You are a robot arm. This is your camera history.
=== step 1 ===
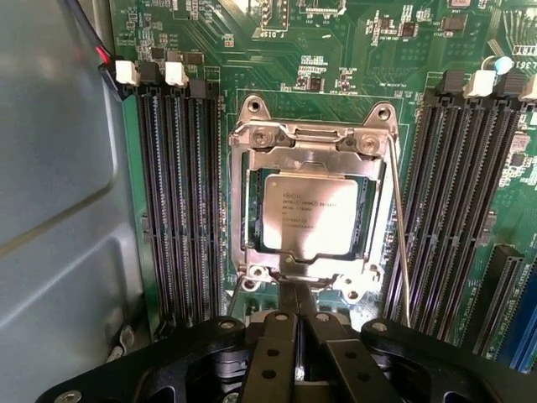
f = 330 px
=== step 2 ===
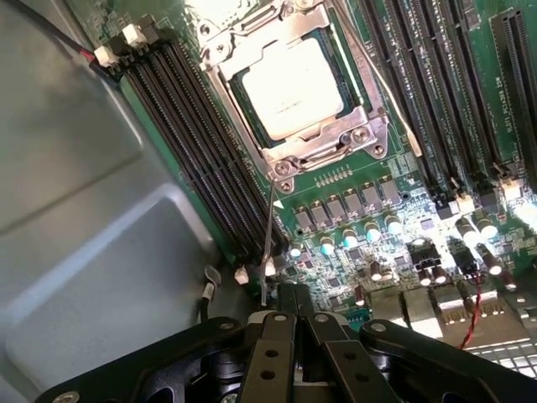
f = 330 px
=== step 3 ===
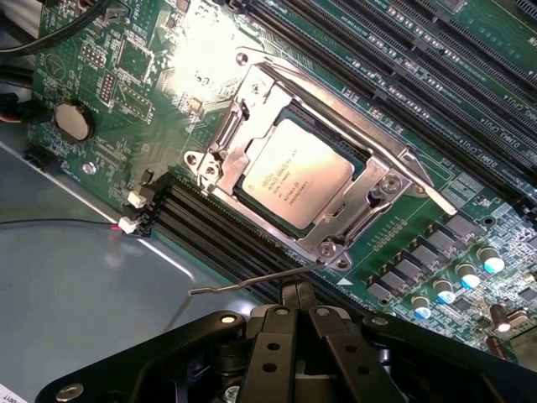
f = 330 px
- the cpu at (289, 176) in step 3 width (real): 3.8 centimetres
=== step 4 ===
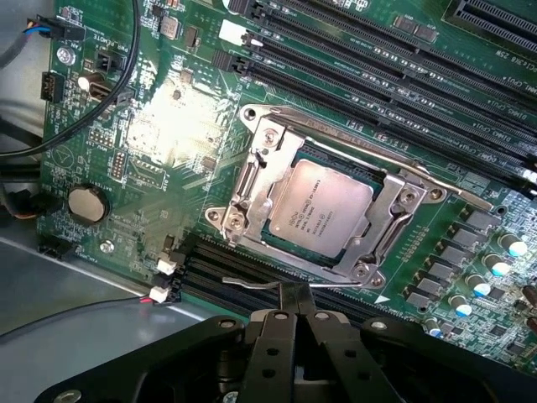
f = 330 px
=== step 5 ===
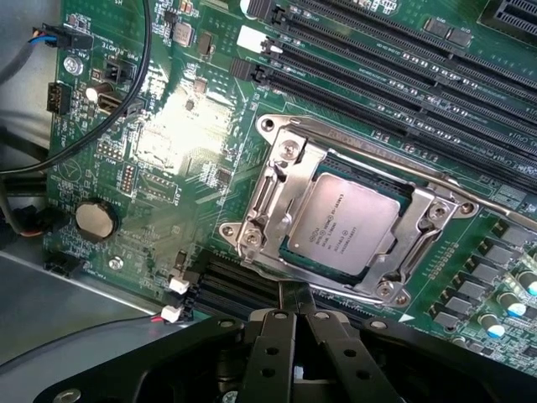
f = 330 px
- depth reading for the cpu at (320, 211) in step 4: 15.5 centimetres
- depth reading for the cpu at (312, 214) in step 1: 15.5 centimetres
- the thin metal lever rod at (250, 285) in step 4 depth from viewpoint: 18.2 centimetres
